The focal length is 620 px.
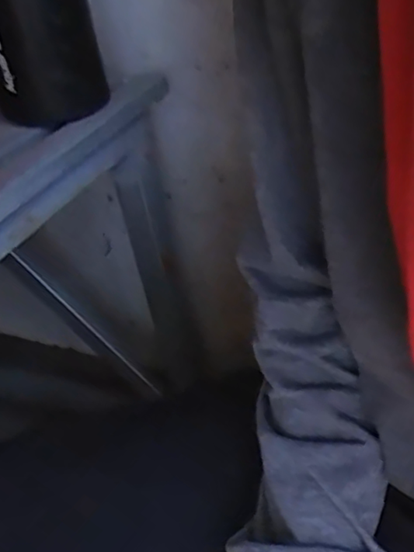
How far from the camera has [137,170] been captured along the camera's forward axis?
954 millimetres

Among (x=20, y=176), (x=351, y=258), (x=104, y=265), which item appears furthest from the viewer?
(x=104, y=265)

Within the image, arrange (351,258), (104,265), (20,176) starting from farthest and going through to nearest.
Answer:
(104,265) > (20,176) > (351,258)

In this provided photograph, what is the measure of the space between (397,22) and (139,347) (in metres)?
1.22

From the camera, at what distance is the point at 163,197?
1.04m

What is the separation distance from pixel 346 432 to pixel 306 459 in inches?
1.08

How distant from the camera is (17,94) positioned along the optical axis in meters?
0.81

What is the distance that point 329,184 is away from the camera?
28.1cm

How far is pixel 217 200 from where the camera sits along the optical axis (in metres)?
1.15

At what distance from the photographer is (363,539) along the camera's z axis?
0.33 m

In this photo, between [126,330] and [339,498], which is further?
[126,330]

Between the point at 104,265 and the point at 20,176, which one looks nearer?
the point at 20,176

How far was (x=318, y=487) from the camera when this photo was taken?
1.104ft

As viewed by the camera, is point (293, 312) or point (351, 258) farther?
point (293, 312)

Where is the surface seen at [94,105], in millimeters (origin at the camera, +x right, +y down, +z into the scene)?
(-146, -224, 846)

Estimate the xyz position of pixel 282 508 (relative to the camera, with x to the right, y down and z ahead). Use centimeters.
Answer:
(4.4, 13.7, 35.2)

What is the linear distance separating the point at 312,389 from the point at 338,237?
0.329 ft

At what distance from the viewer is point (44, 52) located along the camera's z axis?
78.8cm

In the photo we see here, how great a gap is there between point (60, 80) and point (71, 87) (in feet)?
0.05

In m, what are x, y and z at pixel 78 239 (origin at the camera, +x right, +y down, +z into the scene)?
(-0.255, -0.071, 1.283)

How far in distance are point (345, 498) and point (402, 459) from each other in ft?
0.13

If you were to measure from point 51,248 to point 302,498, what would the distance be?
987 mm

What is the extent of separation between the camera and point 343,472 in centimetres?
33.1
